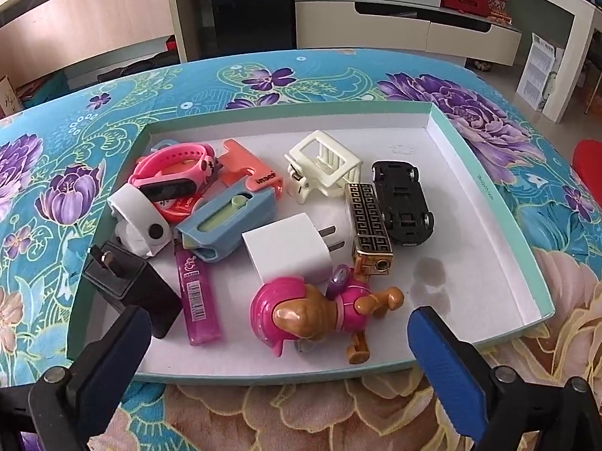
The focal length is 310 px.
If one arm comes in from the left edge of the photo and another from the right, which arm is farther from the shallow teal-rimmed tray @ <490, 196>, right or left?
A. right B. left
B
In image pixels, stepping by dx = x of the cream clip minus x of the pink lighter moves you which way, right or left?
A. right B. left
A
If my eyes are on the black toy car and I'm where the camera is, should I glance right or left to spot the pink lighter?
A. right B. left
B
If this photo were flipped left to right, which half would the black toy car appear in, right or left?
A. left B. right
A
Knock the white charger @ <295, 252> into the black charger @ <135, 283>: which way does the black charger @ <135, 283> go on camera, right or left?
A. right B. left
B
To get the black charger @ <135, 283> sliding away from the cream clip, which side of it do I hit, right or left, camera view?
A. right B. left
A
